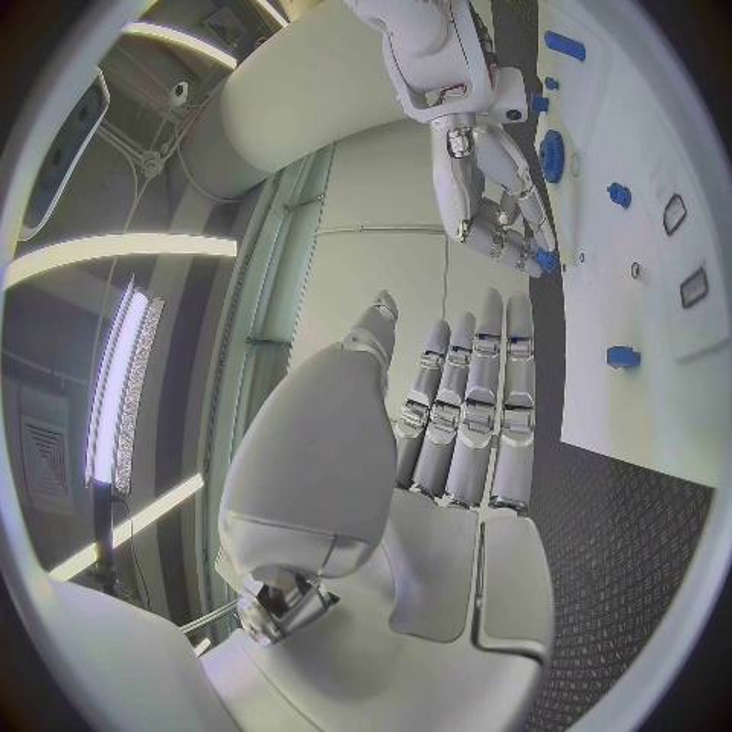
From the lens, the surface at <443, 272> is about 1.039 m away.
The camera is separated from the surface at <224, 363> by 1.647 m.
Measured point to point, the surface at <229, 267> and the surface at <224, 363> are 0.718 m apart.
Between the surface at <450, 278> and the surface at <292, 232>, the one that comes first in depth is the surface at <450, 278>.
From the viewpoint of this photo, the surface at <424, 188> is 1.091 m away.
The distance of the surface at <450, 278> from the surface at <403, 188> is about 0.601 m.
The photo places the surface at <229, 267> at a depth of 1.560 m.
